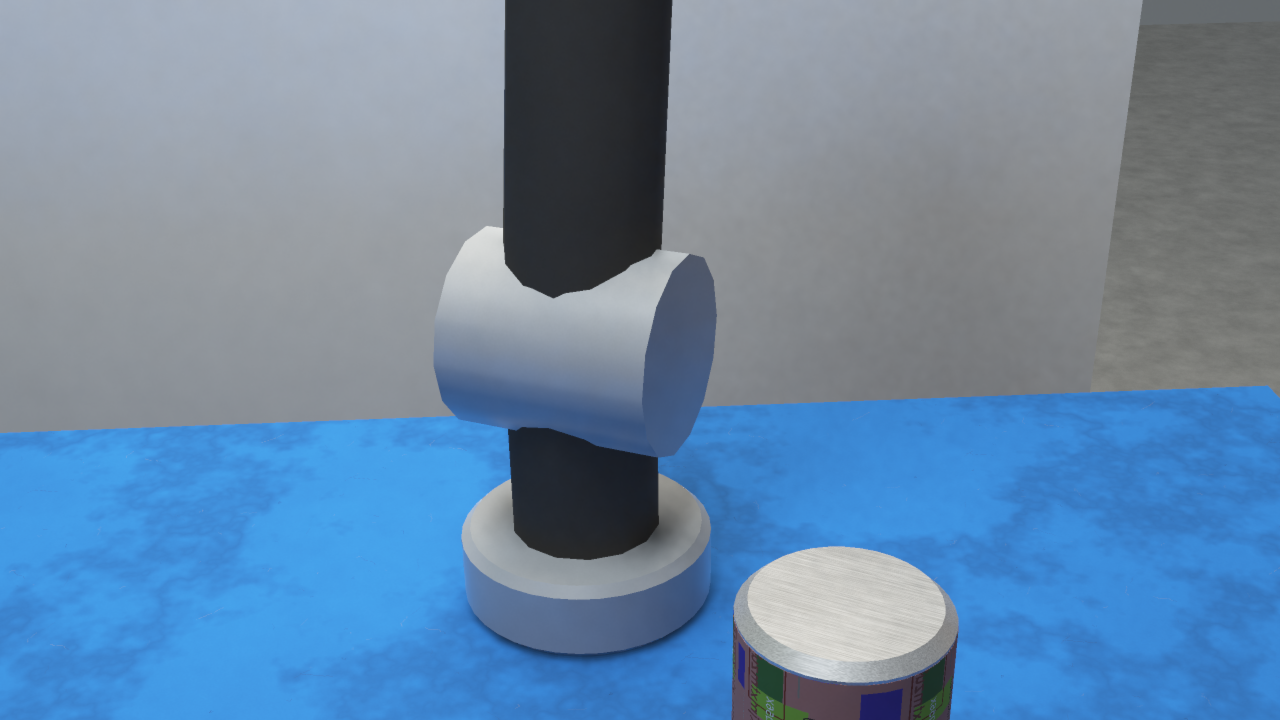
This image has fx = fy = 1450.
1. I'm checking: point (665, 552) further than 0.4 m from the camera? True or false?
true
2. How much distance lies between point (1276, 29) and point (106, 56), point to point, in m? A rough figure will do. Tell me briefly.
Close to 4.83 m.
3. 8 m — is point (1206, 106) closer than that to the camera? True or false?
true
4. Is point (106, 56) further back in the scene than point (569, 148)? True or false?
true
5. how far point (1030, 153) from point (1206, 106)
Use m. A rough figure will do. Tell me briefly.
Straight line: 3.44 m.
6. Estimate how far from the lens point (1163, 369) is. Use m. A rough figure will do. Tell me briefly.
Depth: 2.66 m.
7. What distance is point (1030, 153) from the camera at, in m? A rough figure will do. Tell me briefly.
1.05 m, roughly.
